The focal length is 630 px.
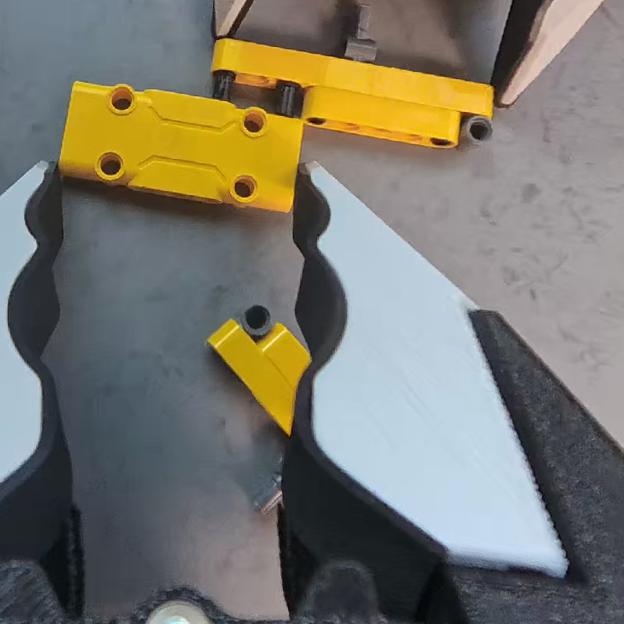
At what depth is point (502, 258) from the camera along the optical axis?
17.3 cm

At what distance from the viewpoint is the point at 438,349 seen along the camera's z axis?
0.092 meters

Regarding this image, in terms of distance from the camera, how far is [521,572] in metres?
0.070

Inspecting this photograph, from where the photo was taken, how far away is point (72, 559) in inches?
5.64

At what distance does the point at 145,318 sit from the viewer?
149 mm

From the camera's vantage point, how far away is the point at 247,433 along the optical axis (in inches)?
6.12

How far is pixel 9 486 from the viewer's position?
6.5cm

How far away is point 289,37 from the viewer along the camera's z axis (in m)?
0.158

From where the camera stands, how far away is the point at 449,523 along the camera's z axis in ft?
0.236
